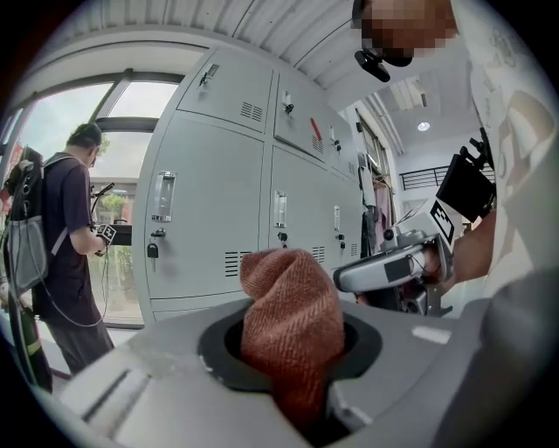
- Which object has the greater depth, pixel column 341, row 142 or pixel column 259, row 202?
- Pixel column 341, row 142
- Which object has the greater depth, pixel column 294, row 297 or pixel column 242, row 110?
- Pixel column 242, row 110
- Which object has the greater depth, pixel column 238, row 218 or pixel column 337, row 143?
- Pixel column 337, row 143
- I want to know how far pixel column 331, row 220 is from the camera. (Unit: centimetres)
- 53.7 centimetres
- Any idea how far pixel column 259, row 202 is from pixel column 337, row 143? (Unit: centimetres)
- 57.8 centimetres
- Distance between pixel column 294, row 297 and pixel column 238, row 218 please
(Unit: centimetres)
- 28.4 centimetres
